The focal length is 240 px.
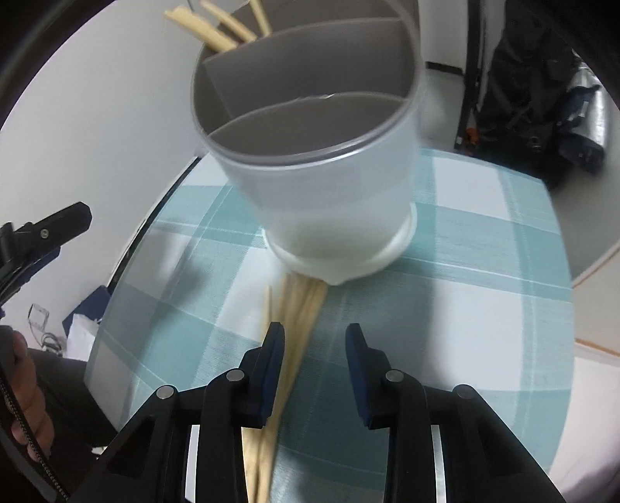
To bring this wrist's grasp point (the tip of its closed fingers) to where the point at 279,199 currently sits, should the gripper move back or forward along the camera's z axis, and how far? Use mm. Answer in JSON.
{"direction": "back", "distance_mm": 35}

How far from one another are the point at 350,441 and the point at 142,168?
3.570 ft

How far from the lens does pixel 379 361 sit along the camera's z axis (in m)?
0.089

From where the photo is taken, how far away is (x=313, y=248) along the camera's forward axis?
0.129 metres

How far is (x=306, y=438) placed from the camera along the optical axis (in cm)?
11.4

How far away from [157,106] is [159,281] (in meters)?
0.978

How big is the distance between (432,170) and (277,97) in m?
0.163

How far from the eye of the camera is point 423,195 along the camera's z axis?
0.184 metres

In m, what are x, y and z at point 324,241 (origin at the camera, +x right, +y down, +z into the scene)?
(0.004, -0.014, 0.120)

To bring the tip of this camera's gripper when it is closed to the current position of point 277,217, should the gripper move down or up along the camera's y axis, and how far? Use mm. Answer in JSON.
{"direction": "up", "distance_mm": 60}

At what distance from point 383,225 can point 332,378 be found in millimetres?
91

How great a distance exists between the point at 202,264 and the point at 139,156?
3.005 feet

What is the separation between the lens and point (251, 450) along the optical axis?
0.356 feet

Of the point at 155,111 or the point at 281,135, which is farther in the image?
the point at 155,111

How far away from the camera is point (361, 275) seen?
14.5cm

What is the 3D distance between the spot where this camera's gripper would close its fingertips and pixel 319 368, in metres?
0.024

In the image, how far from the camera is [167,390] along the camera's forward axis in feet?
0.216

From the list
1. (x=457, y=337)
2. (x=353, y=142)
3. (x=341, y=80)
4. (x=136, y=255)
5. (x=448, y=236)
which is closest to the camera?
(x=353, y=142)

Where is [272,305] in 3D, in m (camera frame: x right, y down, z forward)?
(-0.030, 0.025, 0.161)

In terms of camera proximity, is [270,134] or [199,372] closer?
[270,134]

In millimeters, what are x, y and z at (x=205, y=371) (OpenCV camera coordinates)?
(-78, 73, 144)

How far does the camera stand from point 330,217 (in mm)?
101

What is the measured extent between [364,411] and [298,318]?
8.6cm

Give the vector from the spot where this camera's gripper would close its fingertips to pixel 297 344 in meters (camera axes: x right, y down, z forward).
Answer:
(-0.012, 0.010, 0.012)

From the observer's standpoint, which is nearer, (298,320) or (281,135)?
(281,135)

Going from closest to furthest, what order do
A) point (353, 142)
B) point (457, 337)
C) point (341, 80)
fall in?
point (353, 142)
point (341, 80)
point (457, 337)

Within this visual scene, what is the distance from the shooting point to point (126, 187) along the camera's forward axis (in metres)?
0.688
